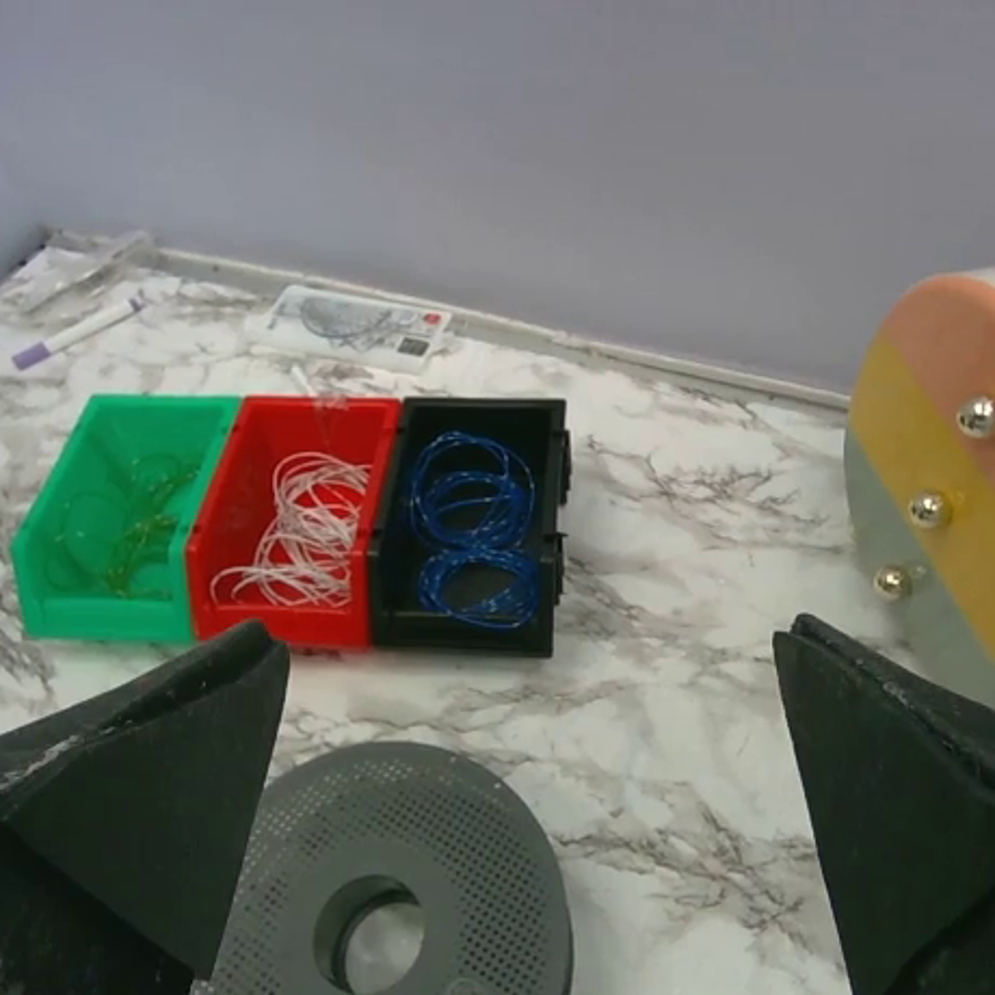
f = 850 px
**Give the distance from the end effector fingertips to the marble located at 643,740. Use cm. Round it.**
The gap is 41 centimetres.

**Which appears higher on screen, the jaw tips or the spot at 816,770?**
In the photo, the jaw tips appear higher than the spot at 816,770.

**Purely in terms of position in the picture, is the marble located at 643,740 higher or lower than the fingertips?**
In the picture, the marble located at 643,740 appears lower than the fingertips.

